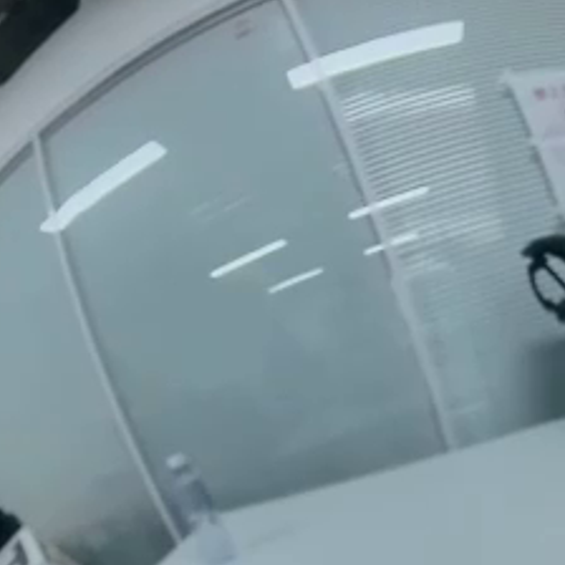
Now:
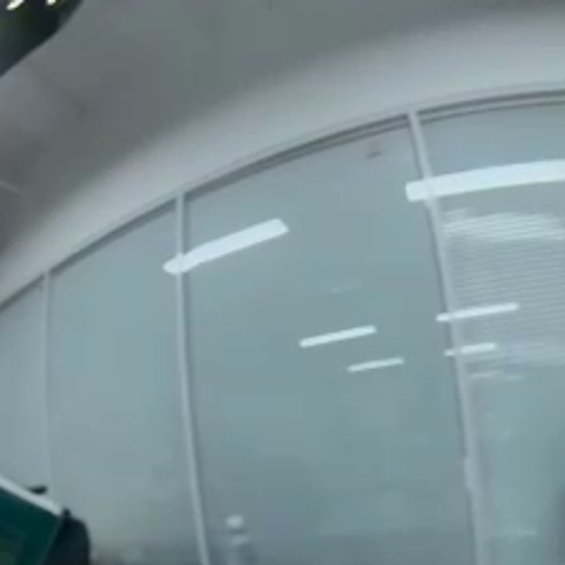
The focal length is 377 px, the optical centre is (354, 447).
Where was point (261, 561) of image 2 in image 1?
[217, 497]
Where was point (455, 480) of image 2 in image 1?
[406, 364]
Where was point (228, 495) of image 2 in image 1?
[165, 438]
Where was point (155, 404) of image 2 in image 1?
[67, 372]
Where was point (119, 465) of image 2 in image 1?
[50, 449]
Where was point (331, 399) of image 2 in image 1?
[253, 309]
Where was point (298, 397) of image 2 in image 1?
[217, 316]
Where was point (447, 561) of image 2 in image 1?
[416, 451]
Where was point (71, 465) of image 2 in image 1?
[2, 460]
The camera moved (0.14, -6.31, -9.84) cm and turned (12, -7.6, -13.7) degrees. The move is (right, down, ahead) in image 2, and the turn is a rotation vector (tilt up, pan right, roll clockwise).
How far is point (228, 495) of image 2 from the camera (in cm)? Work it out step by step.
Match in image 1: (165, 438)
Lens distortion: too large to triangulate
Depth ≈ 146.7 cm
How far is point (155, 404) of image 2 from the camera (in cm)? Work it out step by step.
Match in image 1: (67, 372)
Lens distortion: too large to triangulate
Depth ≈ 157.2 cm
